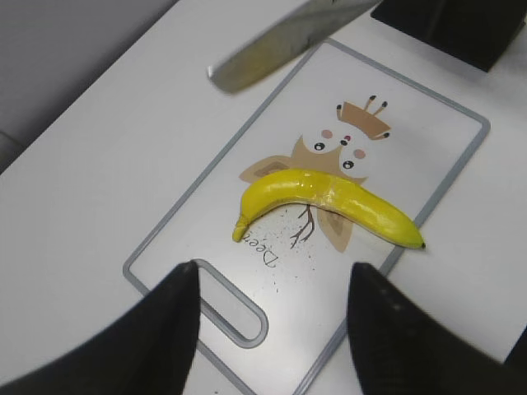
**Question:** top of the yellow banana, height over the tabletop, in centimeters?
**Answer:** 3.6 cm

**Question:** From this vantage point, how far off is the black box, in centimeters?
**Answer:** 43.4 cm

